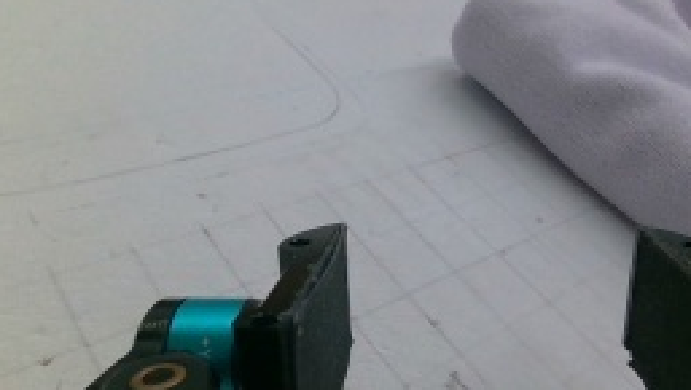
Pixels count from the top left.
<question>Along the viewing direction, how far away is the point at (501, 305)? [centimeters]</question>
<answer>17.2cm</answer>
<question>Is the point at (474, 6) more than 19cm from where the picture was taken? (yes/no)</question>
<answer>yes</answer>
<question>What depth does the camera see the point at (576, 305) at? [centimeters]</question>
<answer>17.7cm</answer>
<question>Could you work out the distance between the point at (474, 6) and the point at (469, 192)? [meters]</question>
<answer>0.085m</answer>
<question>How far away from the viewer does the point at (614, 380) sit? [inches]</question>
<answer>6.1in</answer>
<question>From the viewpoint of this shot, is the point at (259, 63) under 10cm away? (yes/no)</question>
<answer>no</answer>
